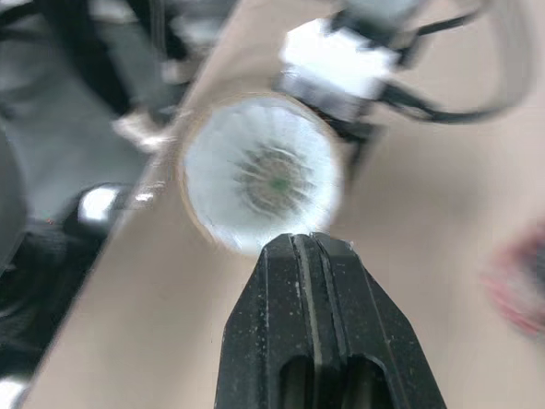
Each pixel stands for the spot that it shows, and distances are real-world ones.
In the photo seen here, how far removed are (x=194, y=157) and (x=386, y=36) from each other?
10.5 cm

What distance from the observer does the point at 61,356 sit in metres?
0.246

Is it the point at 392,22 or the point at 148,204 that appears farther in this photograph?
the point at 148,204

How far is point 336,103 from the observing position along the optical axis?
0.171 meters

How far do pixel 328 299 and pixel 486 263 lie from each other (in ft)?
0.784

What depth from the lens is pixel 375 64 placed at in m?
0.154

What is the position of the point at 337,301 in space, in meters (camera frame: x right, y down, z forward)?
(0.011, 0.017, 0.063)

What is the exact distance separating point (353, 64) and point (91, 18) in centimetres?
100.0

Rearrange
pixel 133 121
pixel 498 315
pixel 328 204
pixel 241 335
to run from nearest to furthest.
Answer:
pixel 241 335, pixel 328 204, pixel 498 315, pixel 133 121

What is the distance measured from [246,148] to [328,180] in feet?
0.132

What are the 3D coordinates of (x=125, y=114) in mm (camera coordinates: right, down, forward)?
(-423, -259, 1038)

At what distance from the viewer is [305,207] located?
0.167 m

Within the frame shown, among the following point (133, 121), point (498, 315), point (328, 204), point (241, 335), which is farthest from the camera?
point (133, 121)

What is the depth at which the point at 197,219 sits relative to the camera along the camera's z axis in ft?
0.512

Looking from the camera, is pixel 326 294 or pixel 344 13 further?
pixel 344 13

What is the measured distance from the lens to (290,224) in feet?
0.552

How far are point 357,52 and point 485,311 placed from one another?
0.195 metres

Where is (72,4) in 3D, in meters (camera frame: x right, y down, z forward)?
(-0.495, -0.496, 0.889)

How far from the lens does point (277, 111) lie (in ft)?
0.499

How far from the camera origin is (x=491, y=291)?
0.805ft

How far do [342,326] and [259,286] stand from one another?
17 millimetres

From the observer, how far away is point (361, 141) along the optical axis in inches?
8.03
